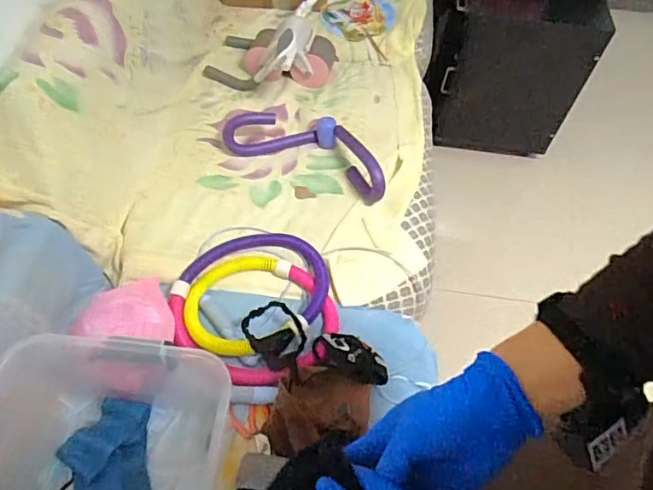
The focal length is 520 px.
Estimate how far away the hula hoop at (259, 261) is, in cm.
101.4
